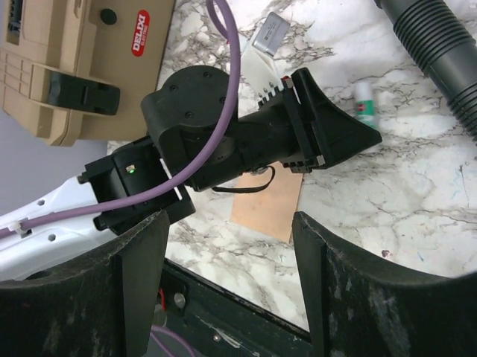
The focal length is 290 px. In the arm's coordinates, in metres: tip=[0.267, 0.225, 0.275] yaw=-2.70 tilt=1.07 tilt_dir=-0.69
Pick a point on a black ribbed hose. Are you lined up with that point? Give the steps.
Black ribbed hose: pixel (429, 31)
Spot straight below the gripper: (368, 202)
Gap right in the picture ≈ 0.077 m
Gap up in the picture ≈ 0.162 m
Picture right, in the arm's axes = (cos(yaw), sin(yaw)) = (cos(-2.70), sin(-2.70)) = (-0.904, -0.427)
Picture up, in the arm's axes = (-sin(yaw), cos(yaw)) = (0.427, -0.904)
Move = gap right * picture right + gap up * picture up = 0.077 * (-0.904, -0.427) + 0.162 * (0.427, -0.904) = (0.000, -0.179) m
New position = tip + move = (0.267, 0.225) + (0.000, -0.179) = (0.267, 0.046) m
Length of the move = sqrt(0.000^2 + (-0.179)^2) = 0.179 m
Lined up (within 0.02 m)? 0.179 >= 0.02, so no
